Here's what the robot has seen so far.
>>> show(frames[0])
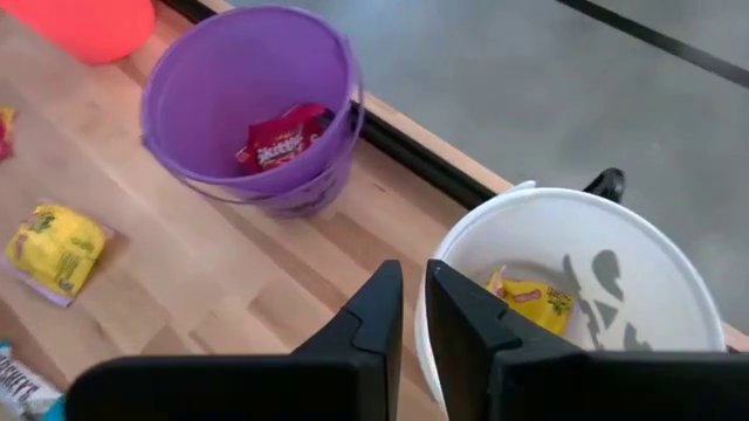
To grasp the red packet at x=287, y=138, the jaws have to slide left.
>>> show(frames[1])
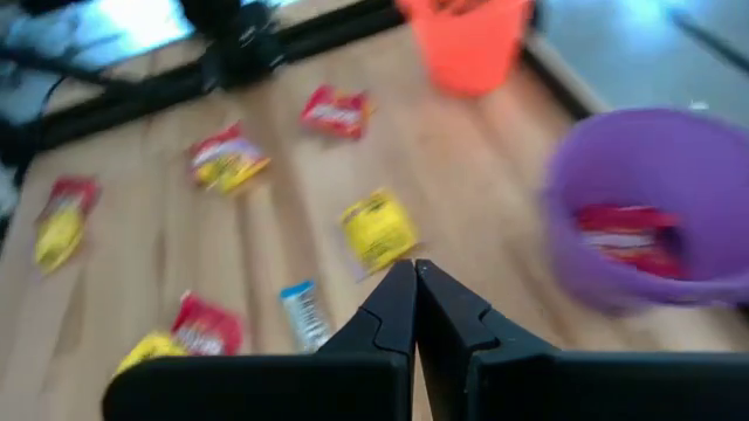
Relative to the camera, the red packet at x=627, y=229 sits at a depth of 32.6 cm.
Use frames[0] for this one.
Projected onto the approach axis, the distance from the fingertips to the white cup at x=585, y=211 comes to 10.7 cm.
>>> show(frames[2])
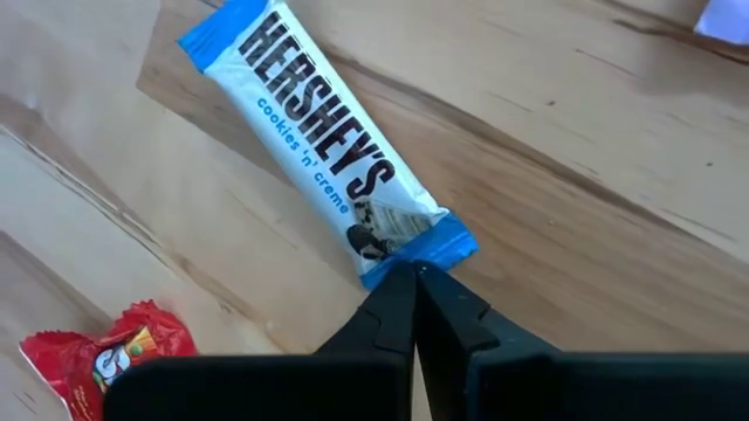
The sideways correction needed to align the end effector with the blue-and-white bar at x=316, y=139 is 2.7 cm to the left.
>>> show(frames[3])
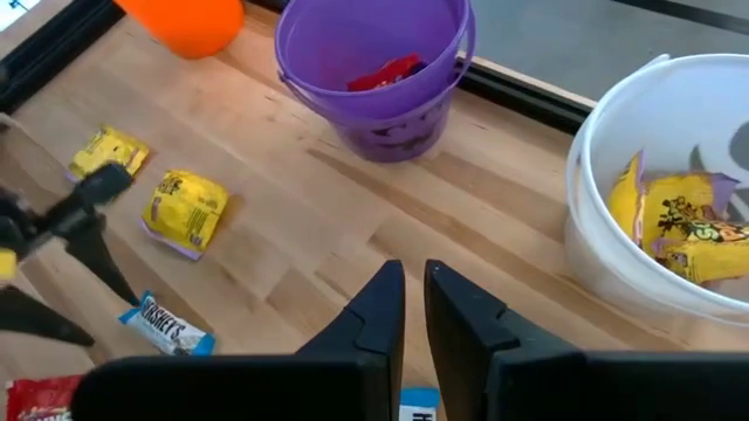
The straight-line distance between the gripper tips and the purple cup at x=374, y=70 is 31.9 cm.
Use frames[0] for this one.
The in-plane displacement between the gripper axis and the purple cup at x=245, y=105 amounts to 13.4 cm to the left and 2.5 cm up.
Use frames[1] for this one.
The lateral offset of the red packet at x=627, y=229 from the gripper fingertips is 20.1 cm to the right.
